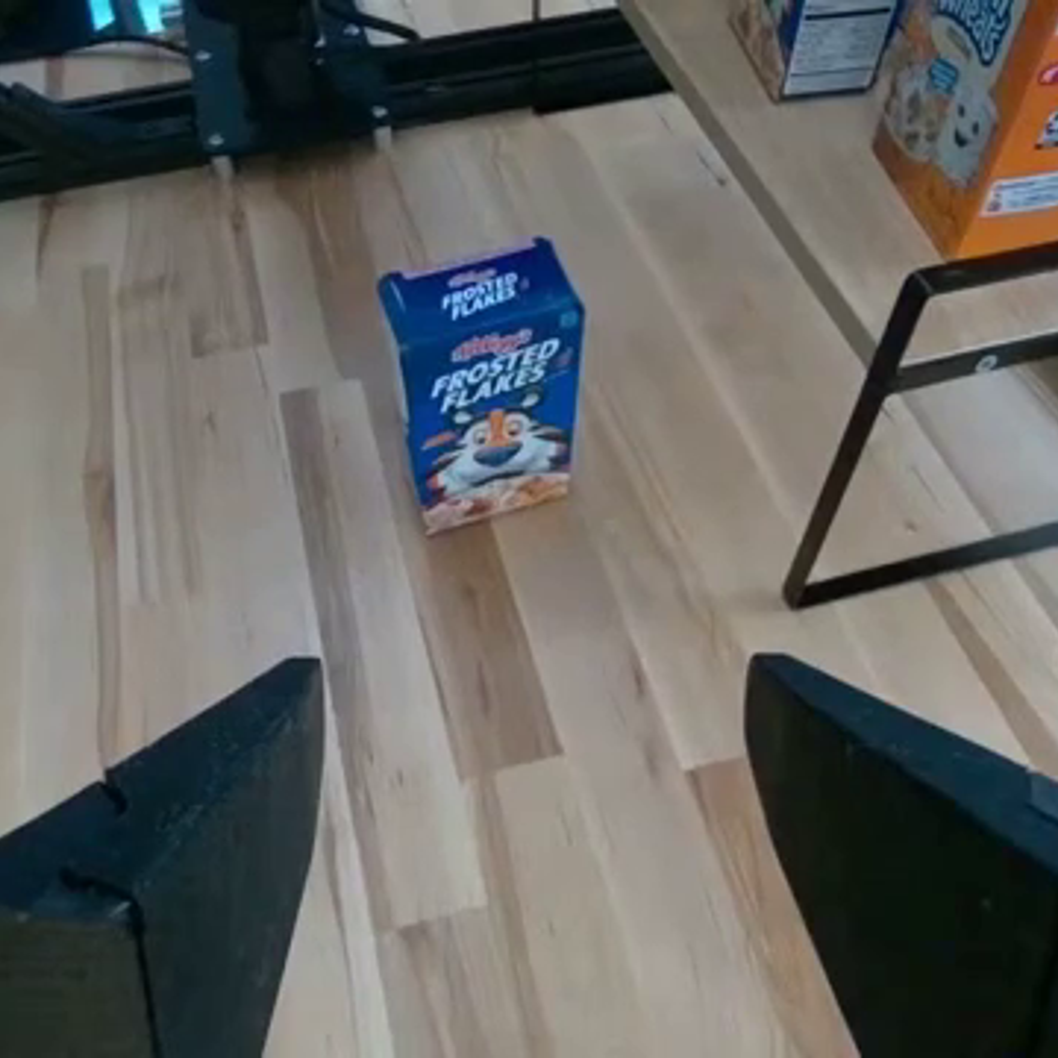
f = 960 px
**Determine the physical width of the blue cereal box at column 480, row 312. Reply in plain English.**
The blue cereal box at column 480, row 312 measures 7.3 cm across.

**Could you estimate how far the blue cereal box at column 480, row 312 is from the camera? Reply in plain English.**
The blue cereal box at column 480, row 312 sits 35.9 cm from the camera.

